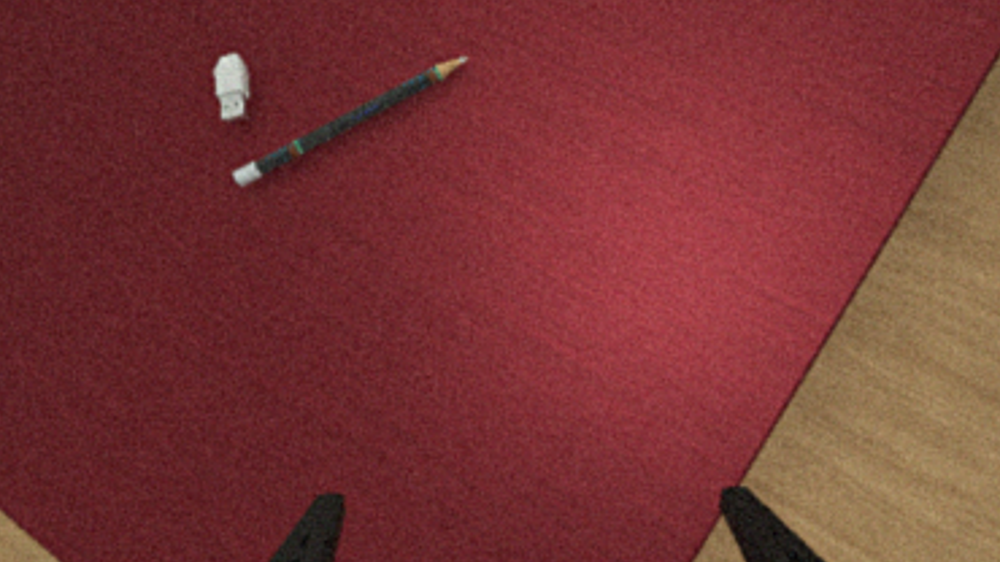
Distance from the end of the fingers to the pencil at pixel 344,122, please. -> 10.6in
To grab the USB stick at pixel 233,87, do I steer left or right? -> Left
Figure out whether the spot at 431,344 lies left or right of the hand. -> Left
how far forward along the gripper's pointing direction is the USB stick at pixel 233,87 relative to the finger tips -> 11.1in
What lateral offset do the fingertips have to make up to be aligned with the spot at 36,428? -> 9.1in to the left
Robot self-check: advance 20in in gripper direction; still short of the spot at 431,344? -> No
If the end effector travels 20in straight along where it's pointed, does it stop short of the spot at 36,428? -> No
you need to point at the USB stick at pixel 233,87 - up or down in your camera picture? -> Up
